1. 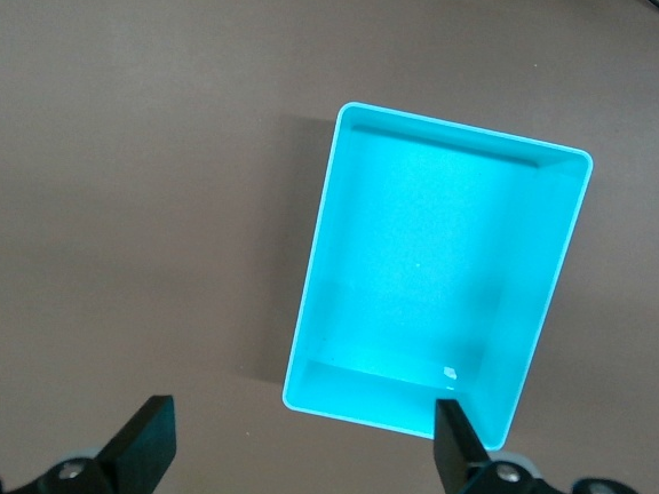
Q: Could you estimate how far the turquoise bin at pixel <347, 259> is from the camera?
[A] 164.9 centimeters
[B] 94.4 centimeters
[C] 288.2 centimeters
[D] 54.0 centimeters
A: D
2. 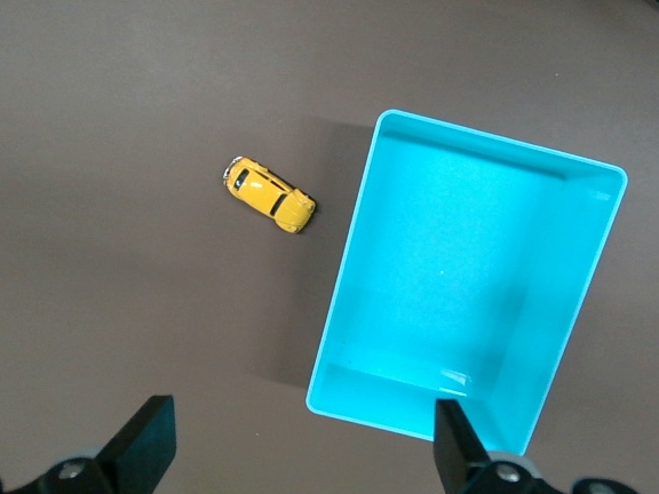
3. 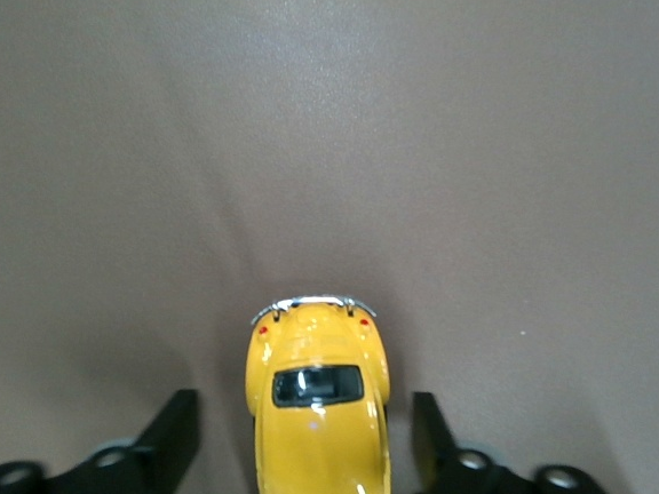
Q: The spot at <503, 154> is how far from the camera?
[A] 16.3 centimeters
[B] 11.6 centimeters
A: A
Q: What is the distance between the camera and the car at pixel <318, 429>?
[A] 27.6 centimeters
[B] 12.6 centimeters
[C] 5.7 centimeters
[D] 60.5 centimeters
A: B
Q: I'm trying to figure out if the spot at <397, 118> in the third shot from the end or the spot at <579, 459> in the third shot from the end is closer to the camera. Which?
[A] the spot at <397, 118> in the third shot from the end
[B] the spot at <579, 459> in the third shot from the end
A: A
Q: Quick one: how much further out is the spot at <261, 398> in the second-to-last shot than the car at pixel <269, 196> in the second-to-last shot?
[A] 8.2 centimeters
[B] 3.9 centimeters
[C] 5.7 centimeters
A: A
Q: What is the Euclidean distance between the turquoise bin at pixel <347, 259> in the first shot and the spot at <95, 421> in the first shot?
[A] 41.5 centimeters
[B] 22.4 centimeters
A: A
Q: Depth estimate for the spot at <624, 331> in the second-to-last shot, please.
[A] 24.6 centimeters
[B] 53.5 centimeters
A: B
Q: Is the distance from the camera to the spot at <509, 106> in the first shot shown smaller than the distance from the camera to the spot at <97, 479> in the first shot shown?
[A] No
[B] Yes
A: A
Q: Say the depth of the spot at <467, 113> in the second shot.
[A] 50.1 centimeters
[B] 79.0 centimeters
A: A
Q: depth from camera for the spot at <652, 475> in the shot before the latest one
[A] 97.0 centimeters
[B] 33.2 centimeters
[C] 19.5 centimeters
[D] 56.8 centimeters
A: D
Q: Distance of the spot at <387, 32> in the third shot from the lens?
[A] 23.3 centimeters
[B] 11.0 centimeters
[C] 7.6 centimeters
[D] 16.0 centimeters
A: D
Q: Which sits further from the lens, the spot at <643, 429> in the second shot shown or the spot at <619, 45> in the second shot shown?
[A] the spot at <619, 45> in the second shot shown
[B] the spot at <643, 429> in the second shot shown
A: B
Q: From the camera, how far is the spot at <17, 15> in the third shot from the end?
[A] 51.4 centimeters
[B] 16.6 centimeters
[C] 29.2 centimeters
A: A
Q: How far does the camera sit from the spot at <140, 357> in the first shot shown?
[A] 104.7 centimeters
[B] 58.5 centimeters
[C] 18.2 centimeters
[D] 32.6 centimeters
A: B
